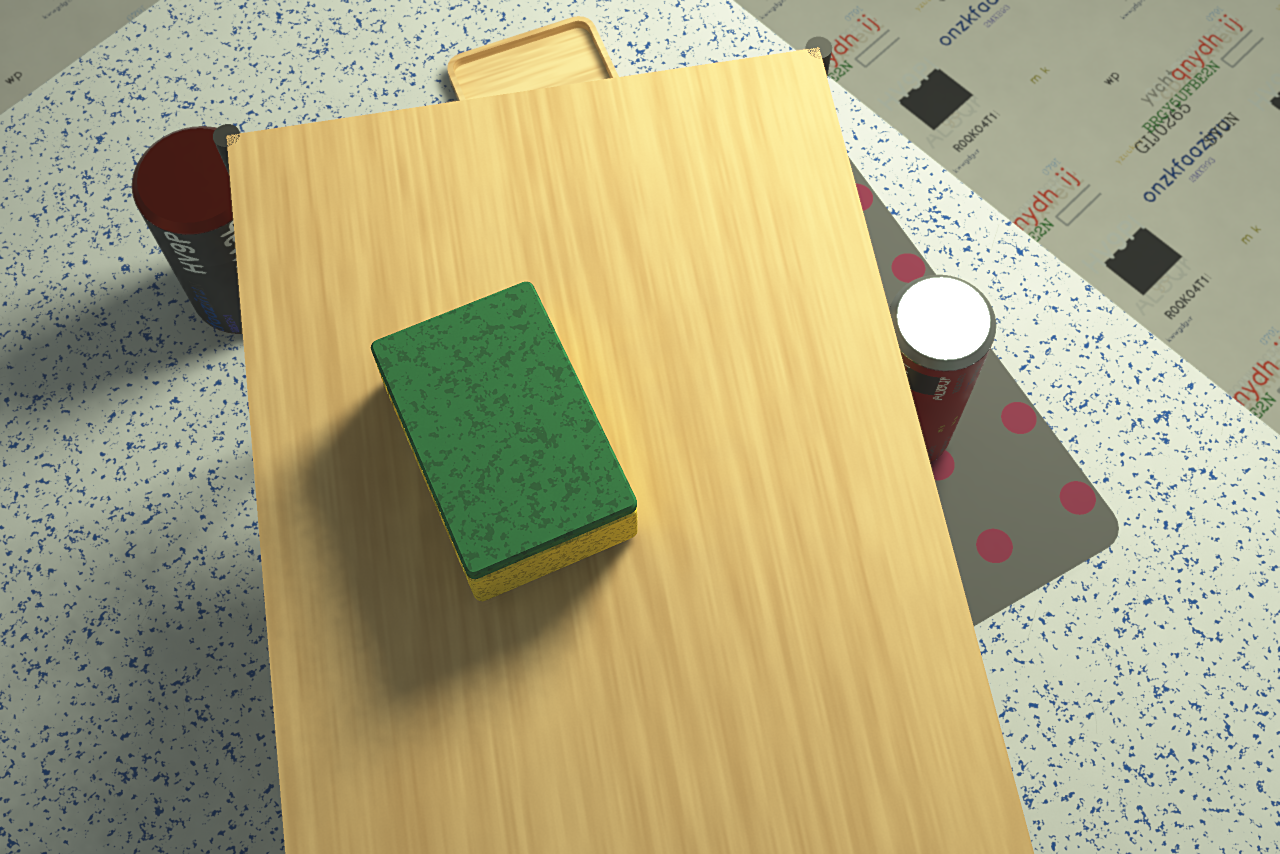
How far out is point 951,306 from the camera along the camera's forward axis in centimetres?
77.9

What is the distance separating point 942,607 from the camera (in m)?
0.568

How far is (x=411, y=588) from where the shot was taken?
1.877ft

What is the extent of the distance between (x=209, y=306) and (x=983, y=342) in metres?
0.428

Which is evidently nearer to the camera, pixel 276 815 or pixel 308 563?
pixel 308 563

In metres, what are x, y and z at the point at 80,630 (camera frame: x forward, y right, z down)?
(0.856, -0.302, 0.110)

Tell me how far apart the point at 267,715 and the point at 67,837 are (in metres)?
0.115

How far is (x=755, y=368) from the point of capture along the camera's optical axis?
0.606 meters

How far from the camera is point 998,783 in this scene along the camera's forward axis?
54.2 centimetres

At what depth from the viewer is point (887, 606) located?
568 mm

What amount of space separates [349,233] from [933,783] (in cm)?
30.7

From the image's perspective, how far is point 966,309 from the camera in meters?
0.778

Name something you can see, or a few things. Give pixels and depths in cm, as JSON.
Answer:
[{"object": "sponge", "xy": [506, 440], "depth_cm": 56.0}]

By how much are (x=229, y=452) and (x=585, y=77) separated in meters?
0.321

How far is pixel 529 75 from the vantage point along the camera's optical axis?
0.994 m

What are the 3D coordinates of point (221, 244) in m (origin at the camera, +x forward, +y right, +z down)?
(0.833, -0.220, -0.096)

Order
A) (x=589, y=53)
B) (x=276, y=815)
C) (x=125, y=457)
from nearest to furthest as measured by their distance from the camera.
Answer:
(x=276, y=815) → (x=125, y=457) → (x=589, y=53)

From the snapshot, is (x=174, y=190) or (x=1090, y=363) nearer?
(x=174, y=190)
